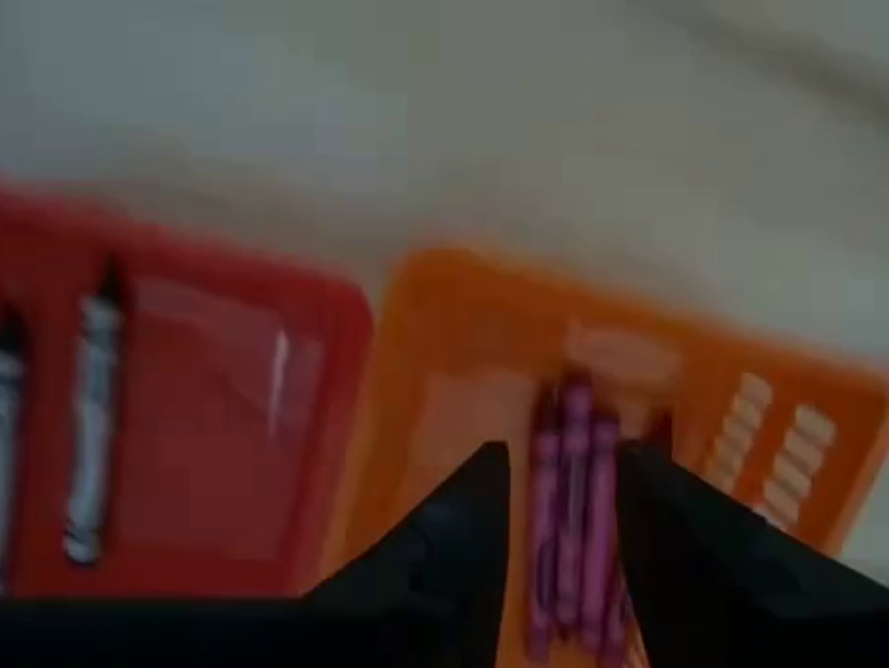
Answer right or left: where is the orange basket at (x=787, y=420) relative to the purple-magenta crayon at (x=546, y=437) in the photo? right
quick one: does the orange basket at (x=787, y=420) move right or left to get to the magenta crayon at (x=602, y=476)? left
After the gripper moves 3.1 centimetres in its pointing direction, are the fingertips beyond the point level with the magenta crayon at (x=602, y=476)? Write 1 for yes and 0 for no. 0
